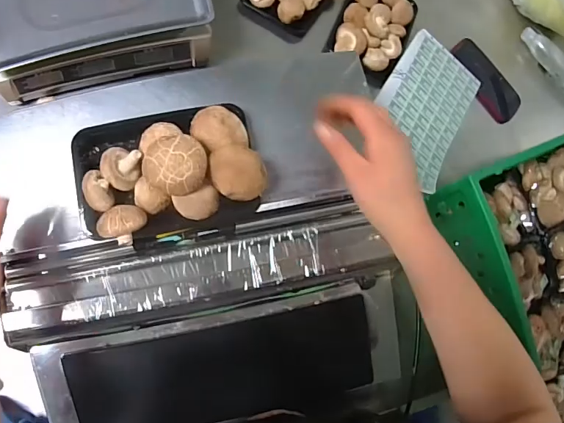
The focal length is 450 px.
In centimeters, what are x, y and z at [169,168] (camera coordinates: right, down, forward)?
(-10.1, -4.0, 40.0)

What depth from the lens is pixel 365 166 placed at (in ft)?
1.229

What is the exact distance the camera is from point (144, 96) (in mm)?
468

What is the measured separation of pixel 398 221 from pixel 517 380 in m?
0.182

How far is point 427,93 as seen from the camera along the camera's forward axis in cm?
68.1

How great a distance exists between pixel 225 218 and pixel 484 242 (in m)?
0.313

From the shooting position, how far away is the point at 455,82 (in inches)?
27.34

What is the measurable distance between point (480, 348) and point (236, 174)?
0.277 meters

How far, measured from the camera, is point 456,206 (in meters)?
0.549

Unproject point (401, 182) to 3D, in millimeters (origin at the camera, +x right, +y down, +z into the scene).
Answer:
(100, -25, 371)

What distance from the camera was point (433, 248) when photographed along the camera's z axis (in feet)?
1.214

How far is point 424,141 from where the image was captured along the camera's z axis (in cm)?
68.2

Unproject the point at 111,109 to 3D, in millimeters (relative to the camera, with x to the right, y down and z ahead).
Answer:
(-182, -113, 458)

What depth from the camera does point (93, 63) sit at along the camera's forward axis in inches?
21.89

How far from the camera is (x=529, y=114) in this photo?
0.788 m
